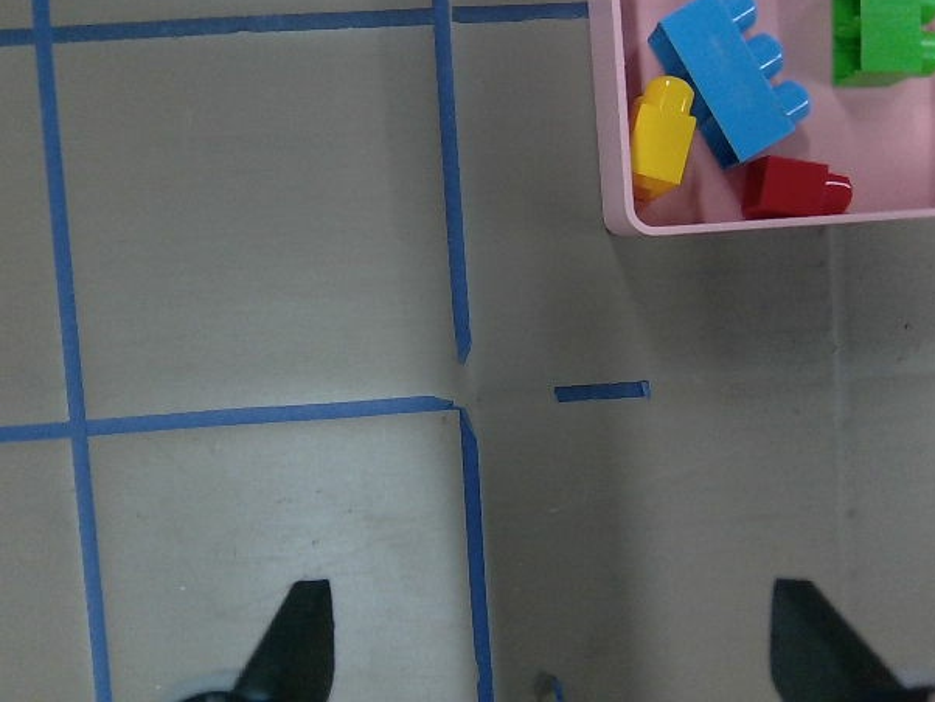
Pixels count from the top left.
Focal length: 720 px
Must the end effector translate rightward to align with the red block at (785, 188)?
yes
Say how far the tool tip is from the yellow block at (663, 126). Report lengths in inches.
12.3
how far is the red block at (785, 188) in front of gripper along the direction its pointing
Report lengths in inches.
11.0
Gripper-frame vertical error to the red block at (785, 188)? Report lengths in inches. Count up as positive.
4.4
